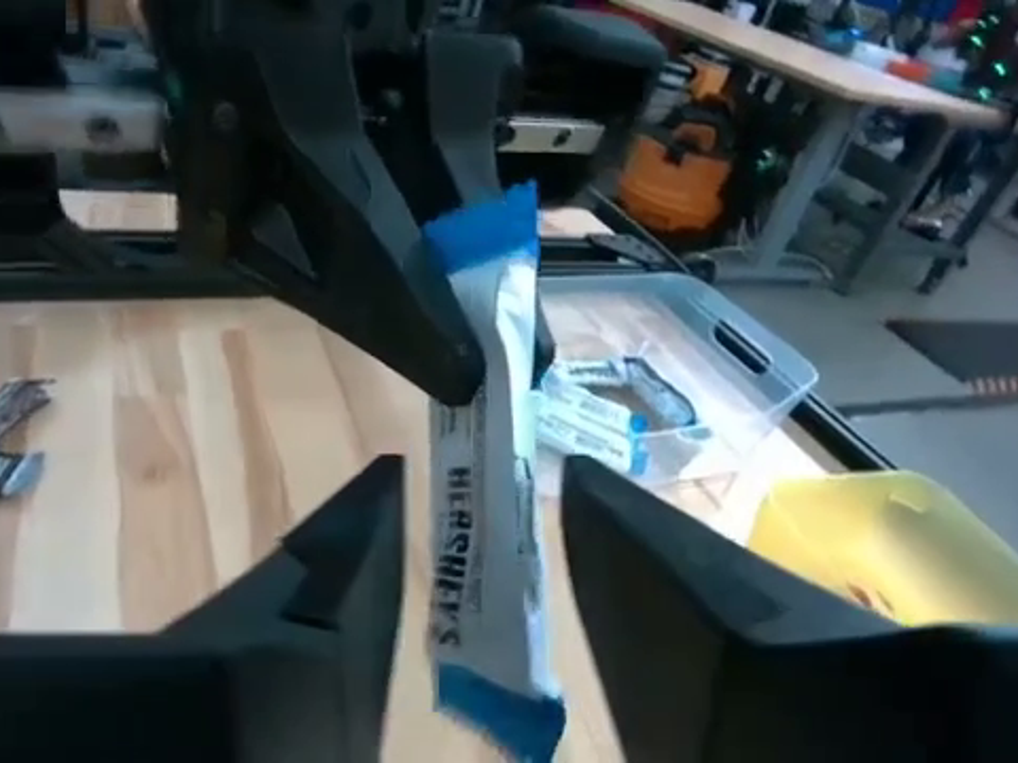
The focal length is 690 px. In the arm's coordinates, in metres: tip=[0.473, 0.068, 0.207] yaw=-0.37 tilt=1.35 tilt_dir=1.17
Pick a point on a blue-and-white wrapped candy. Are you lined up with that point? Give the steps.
Blue-and-white wrapped candy: pixel (482, 509)
Where the gripper would land if lowered vertically: (502, 495)
Error right in the picture ≈ -0.003 m
Error up in the picture ≈ -0.001 m
Picture right, in the arm's axes = (cos(yaw), sin(yaw)) = (cos(-0.37), sin(-0.37)) = (0.932, -0.362)
Picture up, in the arm's axes = (-sin(yaw), cos(yaw)) = (0.362, 0.932)
Move = error right * picture right + error up * picture up = -0.003 * (0.932, -0.362) + (-0.001) * (0.362, 0.932) = (-0.003, 0.000) m
New position = tip + move = (0.473, 0.068) + (-0.003, 0.000) = (0.470, 0.068) m
Distance to move = sqrt((-0.003)^2 + 0.000^2) = 0.003 m
Lined up (within 0.02 m)? 0.003 < 0.02, so yes
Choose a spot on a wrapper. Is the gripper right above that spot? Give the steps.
Wrapper: pixel (471, 242)
Where the gripper would land if lowered vertically: (502, 495)
Error right in the picture ≈ -0.009 m
Error up in the picture ≈ 0.032 m
Picture right, in the arm's axes = (cos(yaw), sin(yaw)) = (cos(-0.37), sin(-0.37)) = (0.932, -0.362)
Picture up, in the arm's axes = (-sin(yaw), cos(yaw)) = (0.362, 0.932)
Move = error right * picture right + error up * picture up = -0.009 * (0.932, -0.362) + 0.032 * (0.362, 0.932) = (0.003, 0.033) m
New position = tip + move = (0.473, 0.068) + (0.003, 0.033) = (0.476, 0.101) m
Distance to move = sqrt(0.003^2 + 0.033^2) = 0.033 m
Lined up (within 0.02 m)? 0.033 >= 0.02, so no
